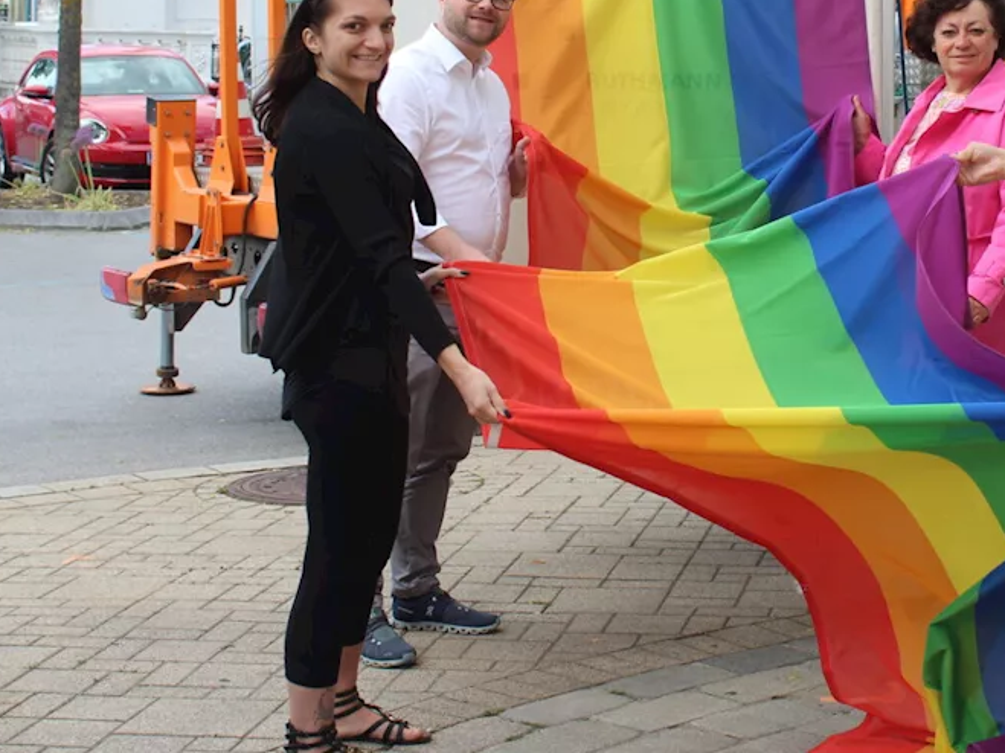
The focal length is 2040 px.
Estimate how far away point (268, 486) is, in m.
8.359
